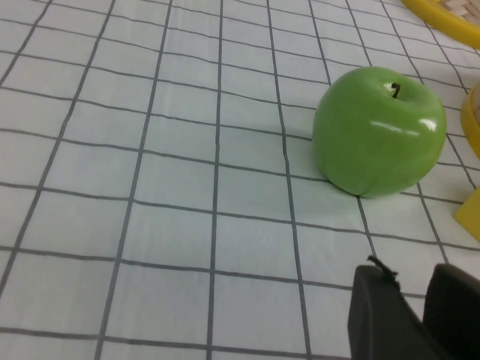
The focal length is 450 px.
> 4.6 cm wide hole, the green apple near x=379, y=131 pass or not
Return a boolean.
false
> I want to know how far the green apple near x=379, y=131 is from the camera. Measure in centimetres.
about 25.4 cm
